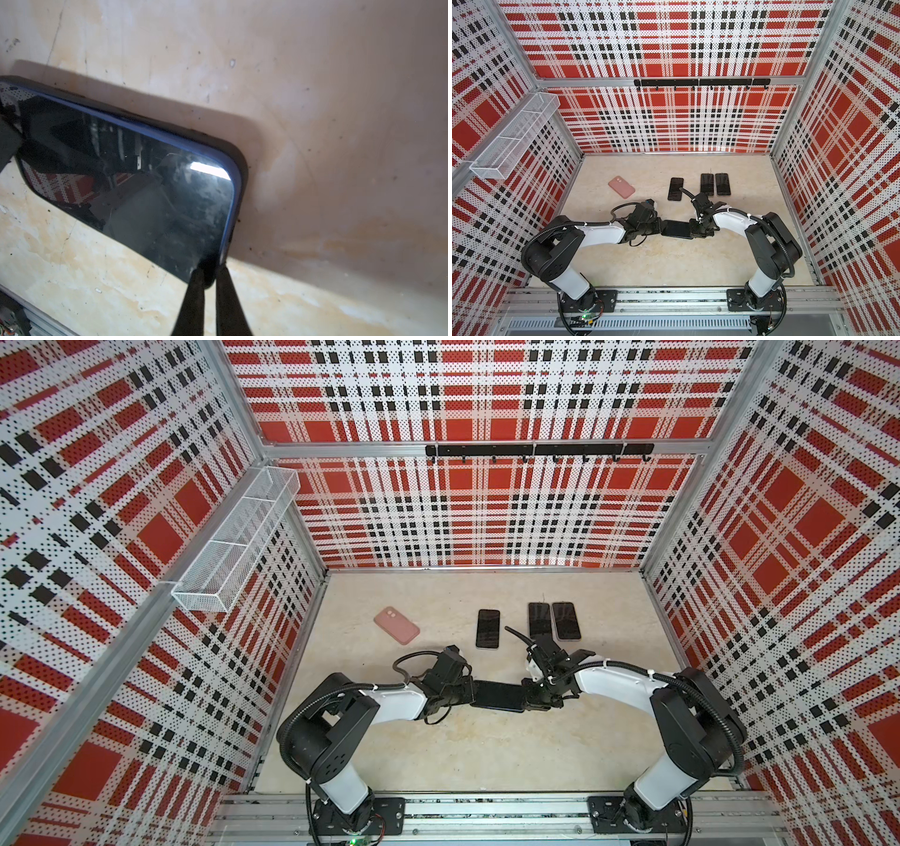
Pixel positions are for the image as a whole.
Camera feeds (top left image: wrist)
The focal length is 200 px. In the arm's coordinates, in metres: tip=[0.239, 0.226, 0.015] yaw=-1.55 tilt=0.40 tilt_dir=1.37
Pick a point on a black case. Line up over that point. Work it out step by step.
Black case: pixel (242, 169)
Where the gripper would land: (218, 260)
Gap right in the image ≈ 0.011 m
Gap up in the image ≈ 0.054 m
Image right, in the arm's axes = (cos(yaw), sin(yaw)) = (cos(-1.55), sin(-1.55)) = (0.021, -1.000)
Image up, in the arm's axes = (-sin(yaw), cos(yaw)) = (1.000, 0.021)
Move = gap right · image right + gap up · image up = 0.011 · (0.021, -1.000) + 0.054 · (1.000, 0.021) = (0.054, -0.010) m
New position = tip + move = (0.239, 0.226) + (0.054, -0.010) = (0.293, 0.216) m
Length of the move = √(0.054² + (-0.010)²) = 0.055 m
Lined up to begin with (within 0.02 m)? 0.055 ≥ 0.02, so no
